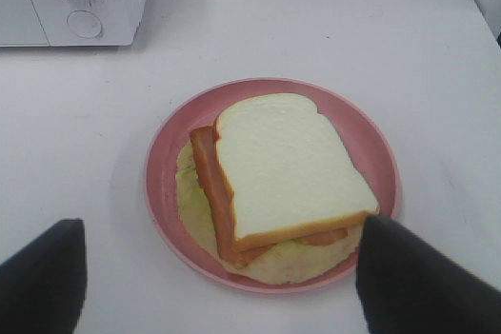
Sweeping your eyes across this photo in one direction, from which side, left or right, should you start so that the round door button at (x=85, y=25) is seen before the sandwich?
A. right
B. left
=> B
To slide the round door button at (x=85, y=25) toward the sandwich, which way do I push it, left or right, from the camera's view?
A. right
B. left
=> A
